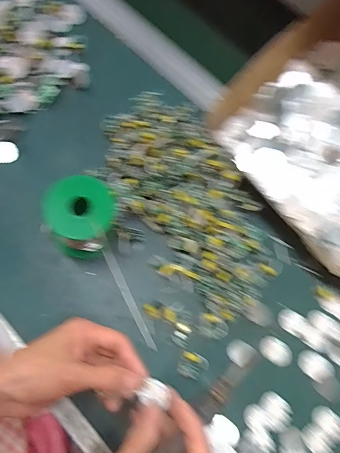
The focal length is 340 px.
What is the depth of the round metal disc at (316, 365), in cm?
37.0
